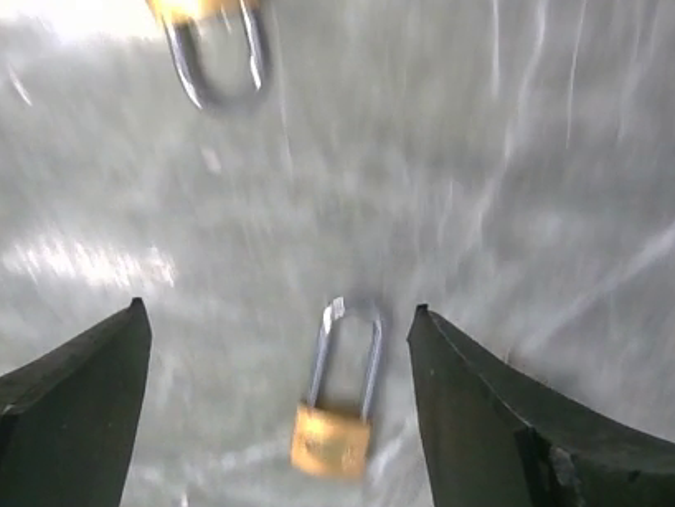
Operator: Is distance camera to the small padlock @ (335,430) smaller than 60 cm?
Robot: Yes.
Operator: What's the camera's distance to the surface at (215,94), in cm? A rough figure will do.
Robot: About 23 cm from the camera.
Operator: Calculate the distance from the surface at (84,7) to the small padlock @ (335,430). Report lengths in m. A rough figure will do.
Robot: approx 0.18 m
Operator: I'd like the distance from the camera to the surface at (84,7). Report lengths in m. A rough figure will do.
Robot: Maybe 0.22 m.
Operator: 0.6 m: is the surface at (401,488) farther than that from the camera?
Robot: No.
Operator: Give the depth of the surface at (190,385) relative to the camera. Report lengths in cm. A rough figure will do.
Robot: About 26 cm.
